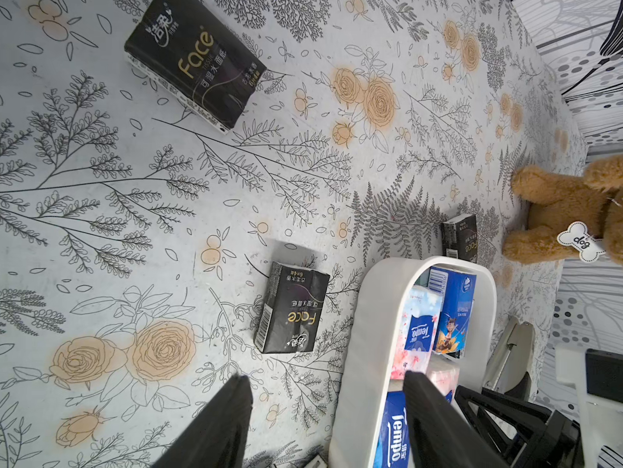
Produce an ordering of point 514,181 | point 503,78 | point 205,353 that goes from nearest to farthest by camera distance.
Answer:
point 205,353, point 503,78, point 514,181

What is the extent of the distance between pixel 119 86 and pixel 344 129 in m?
0.164

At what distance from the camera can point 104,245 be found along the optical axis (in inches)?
6.34

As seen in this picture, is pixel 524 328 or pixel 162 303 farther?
pixel 524 328

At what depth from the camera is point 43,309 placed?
0.150 metres

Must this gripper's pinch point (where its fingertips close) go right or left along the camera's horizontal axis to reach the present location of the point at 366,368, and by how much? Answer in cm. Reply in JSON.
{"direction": "right", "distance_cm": 4.4}

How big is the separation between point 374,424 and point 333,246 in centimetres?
14.1

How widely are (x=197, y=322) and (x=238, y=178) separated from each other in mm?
101

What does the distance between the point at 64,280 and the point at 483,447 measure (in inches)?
8.01

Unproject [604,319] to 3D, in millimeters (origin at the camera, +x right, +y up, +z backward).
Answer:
(668, -181, -567)

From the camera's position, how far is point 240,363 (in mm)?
211

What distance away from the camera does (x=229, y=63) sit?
0.162 m

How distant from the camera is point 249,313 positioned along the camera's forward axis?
0.211m

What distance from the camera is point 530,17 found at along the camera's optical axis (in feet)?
1.258

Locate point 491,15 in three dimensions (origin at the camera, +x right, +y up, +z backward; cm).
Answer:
(23.7, 27.0, -33.8)

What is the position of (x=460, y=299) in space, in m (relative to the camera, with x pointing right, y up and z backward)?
(0.140, -0.057, -0.241)

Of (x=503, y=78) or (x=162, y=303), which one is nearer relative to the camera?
(x=162, y=303)

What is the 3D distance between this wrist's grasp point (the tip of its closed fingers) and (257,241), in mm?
130

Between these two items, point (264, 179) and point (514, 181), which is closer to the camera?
point (264, 179)

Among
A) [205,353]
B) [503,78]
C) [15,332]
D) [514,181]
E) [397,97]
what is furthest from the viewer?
[514,181]

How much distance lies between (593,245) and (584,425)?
0.822 ft

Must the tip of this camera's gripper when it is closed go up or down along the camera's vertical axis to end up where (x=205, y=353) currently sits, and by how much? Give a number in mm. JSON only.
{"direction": "down", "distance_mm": 32}

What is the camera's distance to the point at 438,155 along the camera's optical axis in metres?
0.310

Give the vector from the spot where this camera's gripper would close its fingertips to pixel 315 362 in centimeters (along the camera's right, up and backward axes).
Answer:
(0.0, -6.3, -15.3)

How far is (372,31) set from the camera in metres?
0.243

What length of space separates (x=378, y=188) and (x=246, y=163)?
0.447 feet

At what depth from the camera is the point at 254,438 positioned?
223 millimetres
